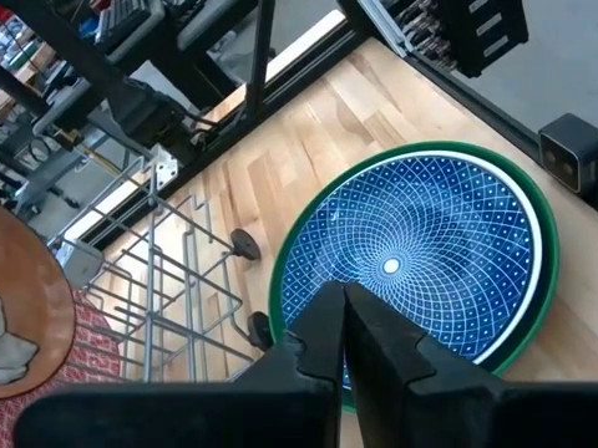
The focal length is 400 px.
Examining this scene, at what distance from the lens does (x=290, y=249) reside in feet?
1.358

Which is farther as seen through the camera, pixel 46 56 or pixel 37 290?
pixel 46 56

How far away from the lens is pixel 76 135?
1.130 meters

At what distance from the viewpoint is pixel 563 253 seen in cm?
30.2

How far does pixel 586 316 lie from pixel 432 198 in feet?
0.487

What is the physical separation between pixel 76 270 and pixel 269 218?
389 mm

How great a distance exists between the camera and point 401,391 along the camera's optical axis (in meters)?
0.060

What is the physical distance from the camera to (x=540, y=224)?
0.921ft

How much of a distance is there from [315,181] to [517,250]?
28.3 centimetres

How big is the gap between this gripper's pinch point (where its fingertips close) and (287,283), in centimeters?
28.8

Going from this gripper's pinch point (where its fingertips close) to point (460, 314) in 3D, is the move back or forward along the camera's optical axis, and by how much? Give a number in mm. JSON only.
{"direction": "forward", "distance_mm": 182}

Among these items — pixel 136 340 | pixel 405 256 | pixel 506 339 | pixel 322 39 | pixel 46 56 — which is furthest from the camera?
pixel 46 56

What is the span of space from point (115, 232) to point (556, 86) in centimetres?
151.1

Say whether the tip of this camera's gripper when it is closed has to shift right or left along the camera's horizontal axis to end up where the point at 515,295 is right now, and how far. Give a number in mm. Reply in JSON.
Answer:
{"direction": "right", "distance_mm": 133}

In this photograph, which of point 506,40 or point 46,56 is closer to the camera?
point 506,40

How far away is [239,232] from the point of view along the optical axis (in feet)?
1.637

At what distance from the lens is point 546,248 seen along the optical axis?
0.885 ft

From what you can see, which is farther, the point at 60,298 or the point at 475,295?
the point at 60,298

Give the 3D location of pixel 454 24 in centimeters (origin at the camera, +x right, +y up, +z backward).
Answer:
(25.2, 32.5, -65.0)

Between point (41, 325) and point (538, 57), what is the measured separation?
5.909 ft

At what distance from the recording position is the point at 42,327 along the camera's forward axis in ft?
1.211

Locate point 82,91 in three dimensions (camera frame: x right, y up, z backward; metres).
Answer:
(-0.546, 0.335, -1.026)

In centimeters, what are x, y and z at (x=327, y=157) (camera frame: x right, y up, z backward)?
(3.7, 8.8, -53.4)

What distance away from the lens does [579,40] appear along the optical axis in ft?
4.823

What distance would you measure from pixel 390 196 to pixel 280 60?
18.25 inches

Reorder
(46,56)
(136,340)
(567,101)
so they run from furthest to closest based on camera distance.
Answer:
(46,56) > (567,101) > (136,340)

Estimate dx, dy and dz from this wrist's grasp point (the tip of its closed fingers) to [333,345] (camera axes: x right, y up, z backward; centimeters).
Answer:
(-0.6, -0.1, 4.1)
